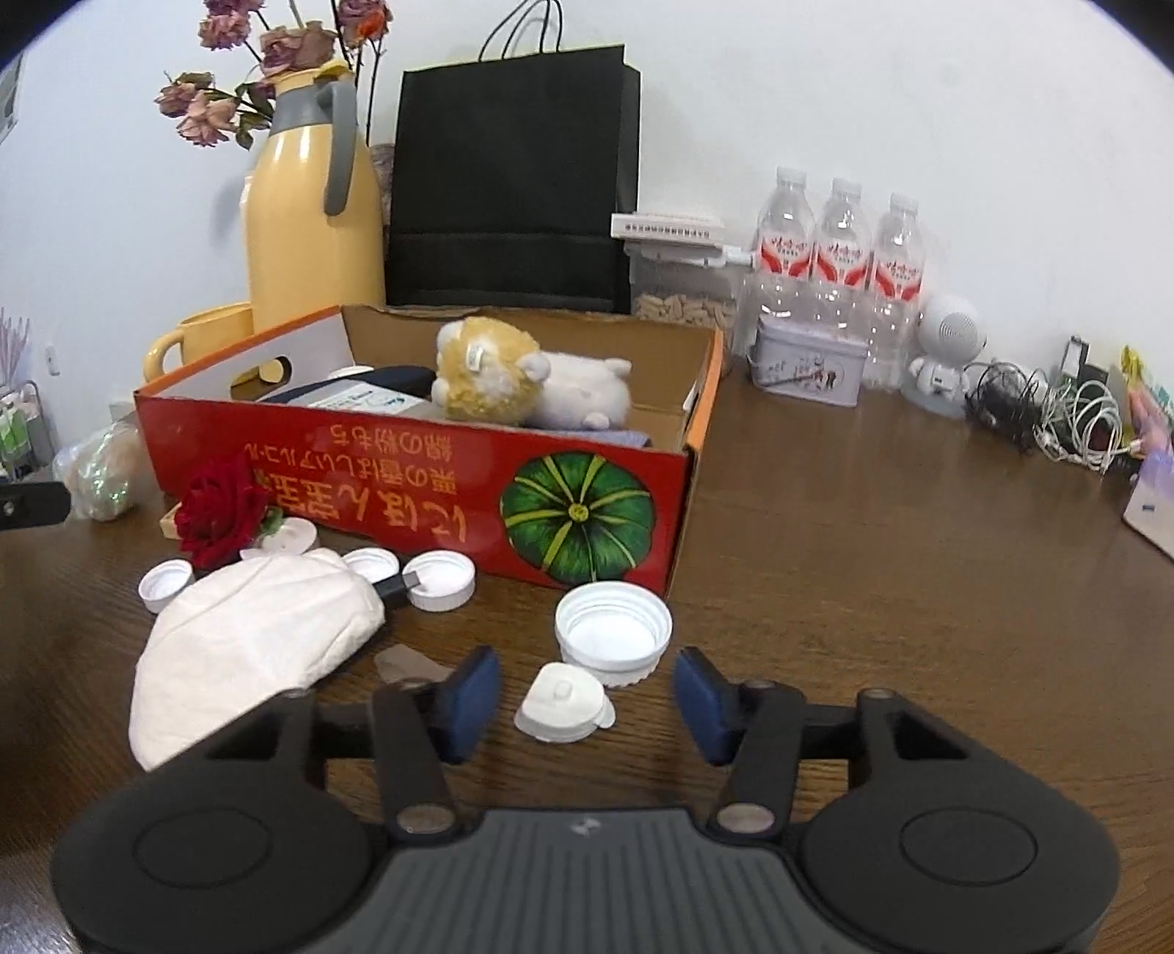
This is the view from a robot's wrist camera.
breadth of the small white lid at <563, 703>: 26 mm
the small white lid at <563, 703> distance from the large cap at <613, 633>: 33 mm
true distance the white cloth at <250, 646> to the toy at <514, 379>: 167 mm
